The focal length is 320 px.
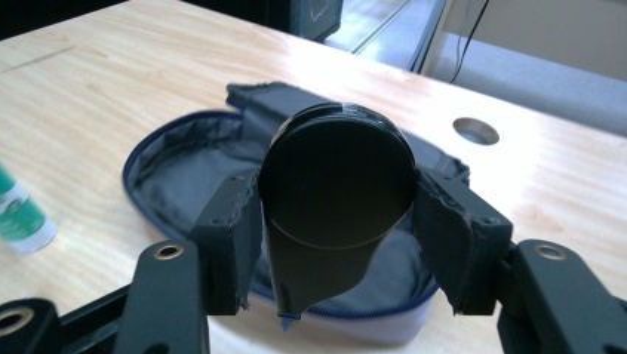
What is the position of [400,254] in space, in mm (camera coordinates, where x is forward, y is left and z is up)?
(219, -60, -52)

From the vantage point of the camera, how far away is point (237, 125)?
0.880 ft

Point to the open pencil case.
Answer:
(223,169)

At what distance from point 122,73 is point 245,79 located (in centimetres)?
13.8

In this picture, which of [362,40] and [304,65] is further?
[362,40]

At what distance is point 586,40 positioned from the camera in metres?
1.083

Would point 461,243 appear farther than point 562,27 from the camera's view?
No

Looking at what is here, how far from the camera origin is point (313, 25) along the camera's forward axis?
1491mm

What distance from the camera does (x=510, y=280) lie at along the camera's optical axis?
6.7 centimetres

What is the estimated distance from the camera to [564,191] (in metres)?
0.288

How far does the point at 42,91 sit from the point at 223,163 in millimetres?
230

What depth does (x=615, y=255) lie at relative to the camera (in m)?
0.243

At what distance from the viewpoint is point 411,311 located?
161mm

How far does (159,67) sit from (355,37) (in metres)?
1.585

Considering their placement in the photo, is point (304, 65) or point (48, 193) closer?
point (48, 193)

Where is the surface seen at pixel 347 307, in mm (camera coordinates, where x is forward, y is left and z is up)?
(192, -20, -78)

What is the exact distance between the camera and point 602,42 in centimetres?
106.8

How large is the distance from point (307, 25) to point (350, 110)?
1.498m
